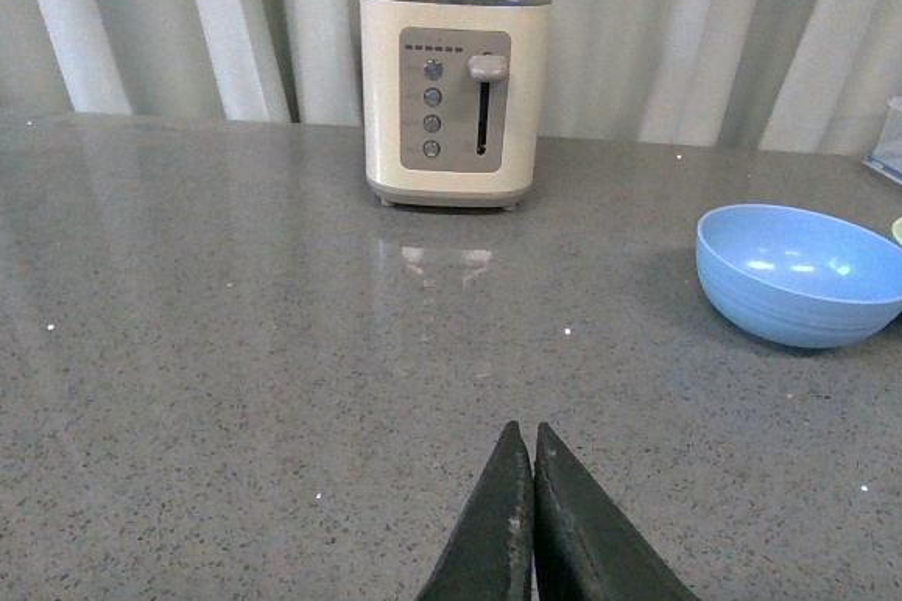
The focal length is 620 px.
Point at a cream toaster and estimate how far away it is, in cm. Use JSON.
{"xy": [452, 33], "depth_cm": 46.1}
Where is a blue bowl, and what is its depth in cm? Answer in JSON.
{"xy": [801, 277], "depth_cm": 44.1}
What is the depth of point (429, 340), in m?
0.391
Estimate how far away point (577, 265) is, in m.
0.487
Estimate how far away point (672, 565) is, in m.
0.257
